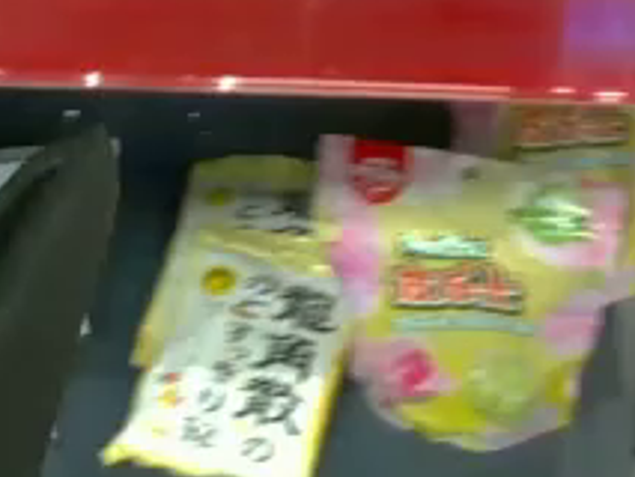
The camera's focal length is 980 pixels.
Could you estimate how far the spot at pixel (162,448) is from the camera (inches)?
25 inches
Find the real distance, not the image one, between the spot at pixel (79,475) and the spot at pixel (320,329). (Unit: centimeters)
18 centimeters
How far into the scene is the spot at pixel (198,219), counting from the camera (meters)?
0.74 meters
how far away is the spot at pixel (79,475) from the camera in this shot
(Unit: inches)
25 inches
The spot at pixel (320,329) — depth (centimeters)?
67 centimeters
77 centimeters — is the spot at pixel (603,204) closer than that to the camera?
yes
